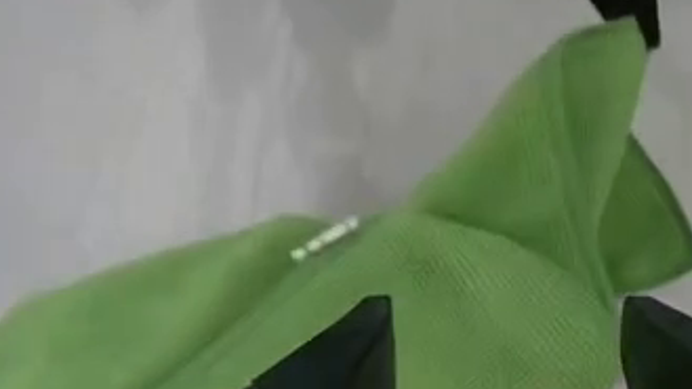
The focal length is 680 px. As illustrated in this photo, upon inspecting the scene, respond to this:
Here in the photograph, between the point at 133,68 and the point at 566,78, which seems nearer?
the point at 566,78

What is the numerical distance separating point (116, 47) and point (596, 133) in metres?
0.267

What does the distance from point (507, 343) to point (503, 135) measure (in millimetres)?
64

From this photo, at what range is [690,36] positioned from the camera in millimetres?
370

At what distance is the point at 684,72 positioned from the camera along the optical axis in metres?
0.351

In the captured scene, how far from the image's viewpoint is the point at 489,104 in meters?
0.350

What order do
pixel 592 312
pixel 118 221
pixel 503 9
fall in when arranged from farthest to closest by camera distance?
1. pixel 503 9
2. pixel 118 221
3. pixel 592 312

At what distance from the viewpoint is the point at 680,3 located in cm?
38.8

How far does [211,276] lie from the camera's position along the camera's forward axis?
10.39 inches

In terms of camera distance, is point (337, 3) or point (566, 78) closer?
point (566, 78)

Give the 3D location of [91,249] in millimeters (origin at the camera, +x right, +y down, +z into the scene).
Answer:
(-106, 24, 306)

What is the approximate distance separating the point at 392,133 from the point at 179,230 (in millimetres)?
109

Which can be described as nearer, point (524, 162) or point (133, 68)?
point (524, 162)

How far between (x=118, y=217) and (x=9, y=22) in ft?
0.473

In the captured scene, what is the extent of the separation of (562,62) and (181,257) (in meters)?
0.161

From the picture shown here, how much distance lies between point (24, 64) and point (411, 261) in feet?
0.837

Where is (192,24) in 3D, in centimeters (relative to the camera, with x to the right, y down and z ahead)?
(-8.0, -9.1, 38.6)

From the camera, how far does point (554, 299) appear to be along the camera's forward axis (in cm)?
19.3

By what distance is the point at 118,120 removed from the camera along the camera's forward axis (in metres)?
0.347

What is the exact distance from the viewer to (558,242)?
20.1 centimetres

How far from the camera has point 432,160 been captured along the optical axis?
32.9cm

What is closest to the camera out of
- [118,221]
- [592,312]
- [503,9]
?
[592,312]

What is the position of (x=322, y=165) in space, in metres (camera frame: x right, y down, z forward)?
(-0.010, -0.014, 0.330)
